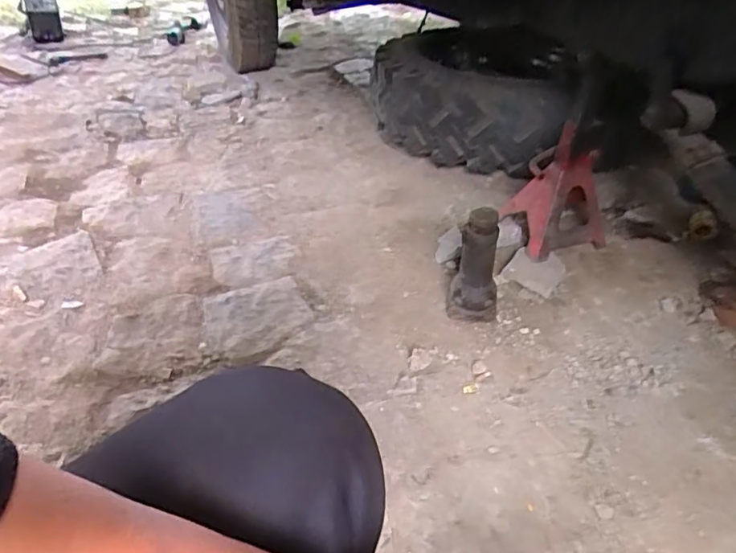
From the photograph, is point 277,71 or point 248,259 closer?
point 248,259

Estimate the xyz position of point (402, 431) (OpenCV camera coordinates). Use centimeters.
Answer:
(4.9, 22.1, 75.8)

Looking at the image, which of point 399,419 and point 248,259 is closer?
point 399,419

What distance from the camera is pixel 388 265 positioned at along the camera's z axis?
106.5cm

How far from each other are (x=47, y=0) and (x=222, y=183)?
1.36 meters

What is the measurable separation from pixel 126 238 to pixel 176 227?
103 mm

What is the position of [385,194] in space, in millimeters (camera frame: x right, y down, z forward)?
(42, -196, 1276)

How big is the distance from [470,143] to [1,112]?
1.40 meters

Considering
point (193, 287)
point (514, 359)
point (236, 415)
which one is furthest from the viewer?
point (193, 287)

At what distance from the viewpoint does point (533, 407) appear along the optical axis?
0.78m

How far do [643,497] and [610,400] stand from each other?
0.15m

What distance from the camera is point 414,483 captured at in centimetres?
70.0

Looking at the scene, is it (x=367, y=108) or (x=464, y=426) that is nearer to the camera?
(x=464, y=426)

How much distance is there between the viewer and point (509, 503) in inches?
26.63

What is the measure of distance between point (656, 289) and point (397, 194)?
597 millimetres

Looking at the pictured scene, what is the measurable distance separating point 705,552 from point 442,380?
0.38m

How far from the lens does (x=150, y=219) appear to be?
119.4 centimetres

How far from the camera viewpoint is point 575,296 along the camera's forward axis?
3.168 feet

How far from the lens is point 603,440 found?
2.417 feet

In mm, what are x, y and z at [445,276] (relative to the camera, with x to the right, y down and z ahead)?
(154, -1, 1050)

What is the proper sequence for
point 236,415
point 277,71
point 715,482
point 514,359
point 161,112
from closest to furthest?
point 236,415 < point 715,482 < point 514,359 < point 161,112 < point 277,71

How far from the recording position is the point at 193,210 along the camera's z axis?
119.9cm

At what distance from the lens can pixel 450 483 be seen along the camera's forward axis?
702 mm
